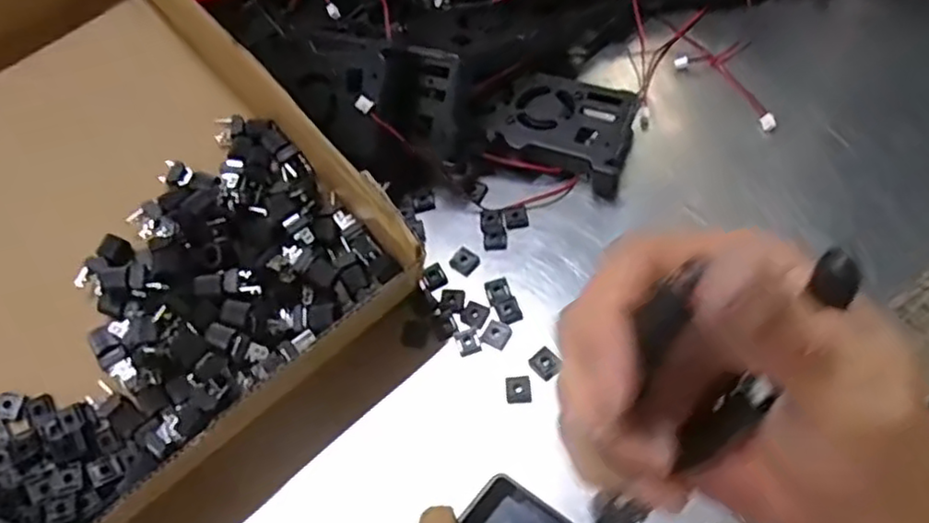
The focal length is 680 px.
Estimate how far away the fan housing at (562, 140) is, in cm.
40.6
